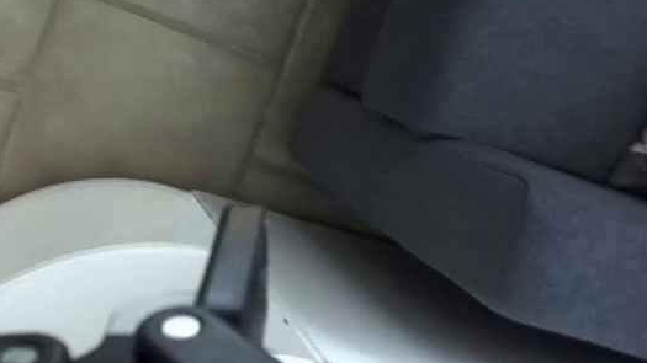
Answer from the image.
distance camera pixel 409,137 88.5 centimetres
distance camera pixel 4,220 102.3 centimetres
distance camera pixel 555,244 73.2 centimetres
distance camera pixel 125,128 111.0 centimetres
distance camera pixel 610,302 74.3 centimetres
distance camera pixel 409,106 84.1 centimetres
